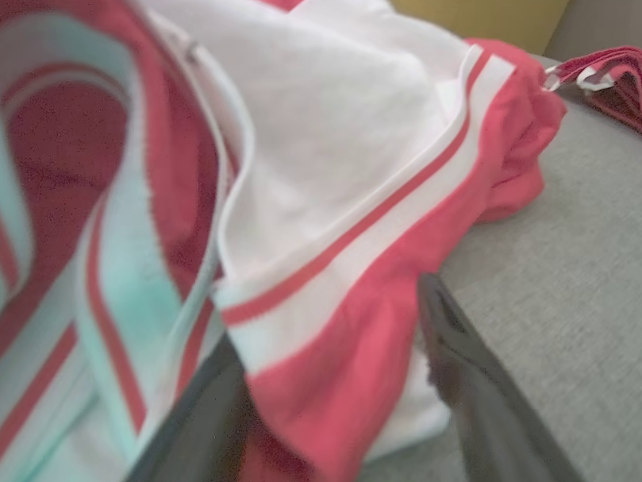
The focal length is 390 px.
* **camera range to pixel (497, 134):** 13 cm
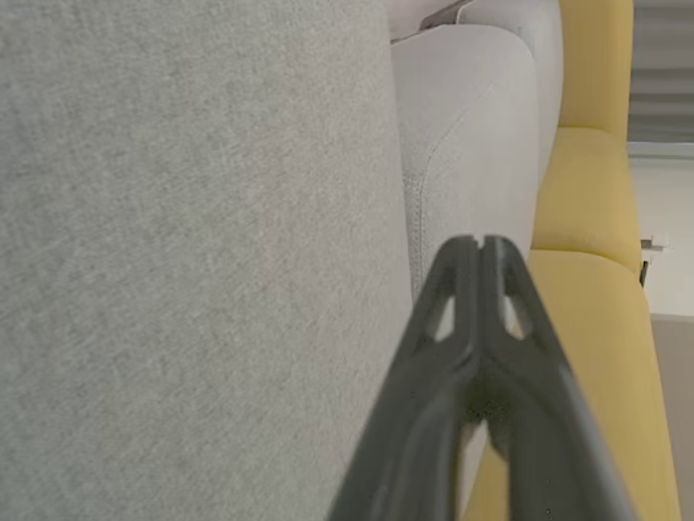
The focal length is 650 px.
* **camera range to pixel (274, 342):** 24 cm
